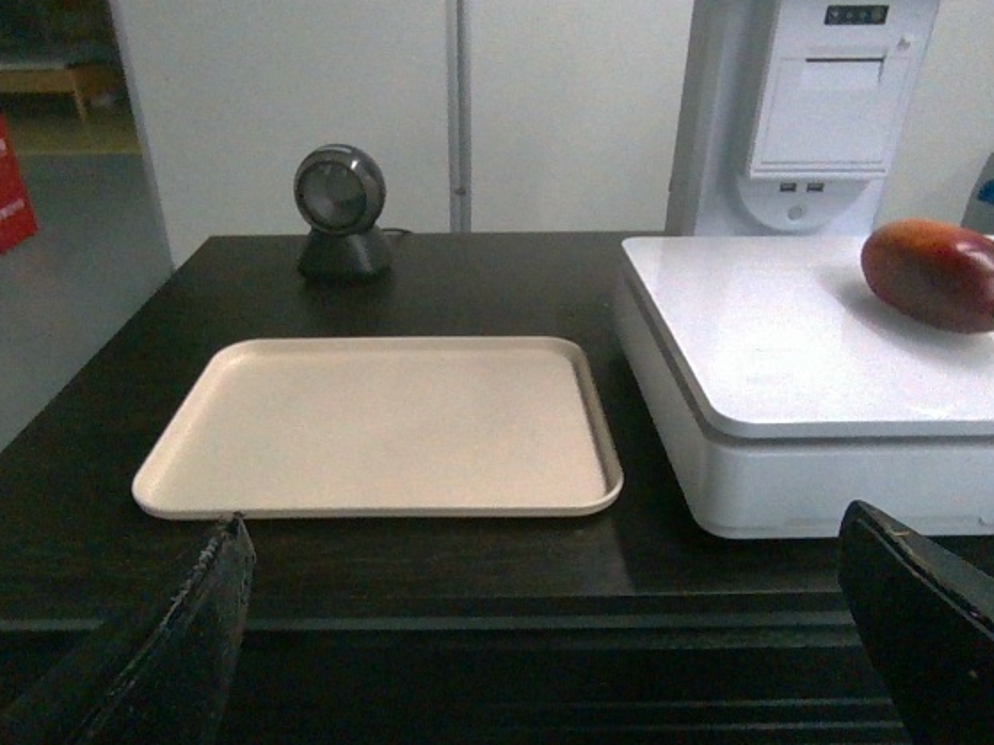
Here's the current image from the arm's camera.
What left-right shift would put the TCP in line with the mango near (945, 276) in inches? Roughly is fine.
Right: 10 inches.
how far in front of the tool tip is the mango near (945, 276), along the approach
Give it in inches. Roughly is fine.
12 inches.
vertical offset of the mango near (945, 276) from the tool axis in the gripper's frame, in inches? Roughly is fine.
Down: 3 inches.
